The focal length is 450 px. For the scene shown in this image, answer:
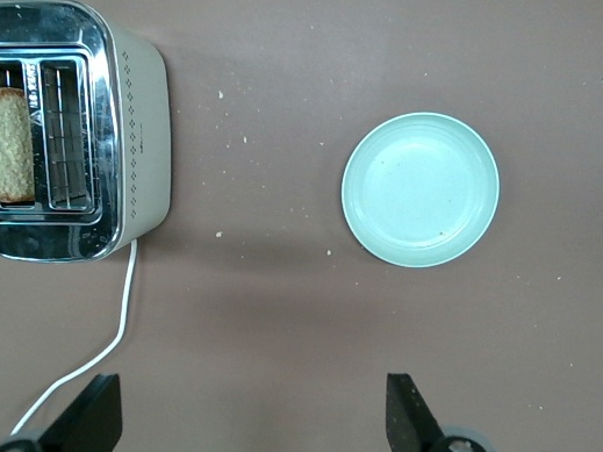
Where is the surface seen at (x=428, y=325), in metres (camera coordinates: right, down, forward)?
(0.174, 0.137, 0.630)

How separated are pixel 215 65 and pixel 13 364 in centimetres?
52.6

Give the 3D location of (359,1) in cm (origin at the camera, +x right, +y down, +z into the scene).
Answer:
(7.2, -27.8, 55.0)

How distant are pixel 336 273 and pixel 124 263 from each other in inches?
11.54

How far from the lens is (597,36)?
556 mm

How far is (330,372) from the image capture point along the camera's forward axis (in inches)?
25.44

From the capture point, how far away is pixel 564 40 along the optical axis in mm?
557

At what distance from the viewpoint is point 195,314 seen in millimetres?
632

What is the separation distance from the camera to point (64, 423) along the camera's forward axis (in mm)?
116

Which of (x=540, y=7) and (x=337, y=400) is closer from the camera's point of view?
(x=540, y=7)

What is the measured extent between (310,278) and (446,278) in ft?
0.601

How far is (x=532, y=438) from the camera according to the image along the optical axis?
66.1cm

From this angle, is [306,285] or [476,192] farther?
[306,285]

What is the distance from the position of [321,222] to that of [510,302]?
0.919ft

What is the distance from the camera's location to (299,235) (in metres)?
0.608

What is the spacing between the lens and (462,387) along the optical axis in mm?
647

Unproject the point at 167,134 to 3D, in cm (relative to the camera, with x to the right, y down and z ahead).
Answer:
(-17.0, -11.7, 56.1)

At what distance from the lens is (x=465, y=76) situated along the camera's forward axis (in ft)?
1.857

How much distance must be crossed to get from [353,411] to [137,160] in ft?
1.511

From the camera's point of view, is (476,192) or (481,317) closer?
(476,192)

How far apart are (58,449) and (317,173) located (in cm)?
50.3
